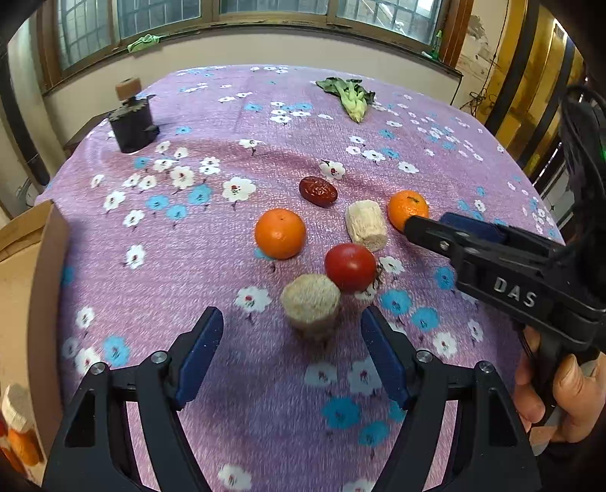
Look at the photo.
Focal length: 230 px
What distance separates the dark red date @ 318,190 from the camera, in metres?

0.177 metres

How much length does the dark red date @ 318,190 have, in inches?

1.3 inches

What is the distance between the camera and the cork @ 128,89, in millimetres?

173 millimetres

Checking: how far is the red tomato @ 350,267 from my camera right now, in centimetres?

13.3 centimetres

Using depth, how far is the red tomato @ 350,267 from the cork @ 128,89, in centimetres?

30.2 centimetres

